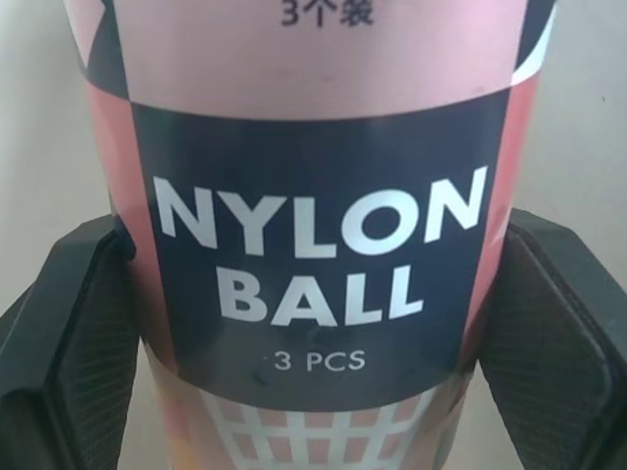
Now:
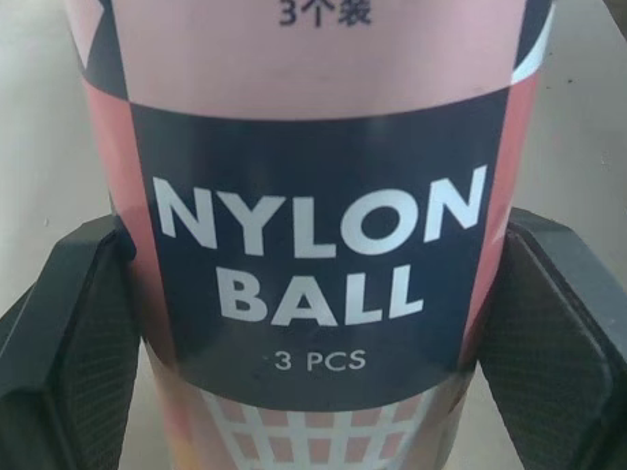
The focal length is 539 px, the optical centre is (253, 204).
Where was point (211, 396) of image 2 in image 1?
on the gripper
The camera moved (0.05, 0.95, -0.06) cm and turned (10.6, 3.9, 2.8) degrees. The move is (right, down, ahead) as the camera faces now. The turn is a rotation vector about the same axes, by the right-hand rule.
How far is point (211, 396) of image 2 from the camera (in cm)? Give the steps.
In image 1: it moves with the camera, so can't triangulate
Depth ≈ 7.5 cm
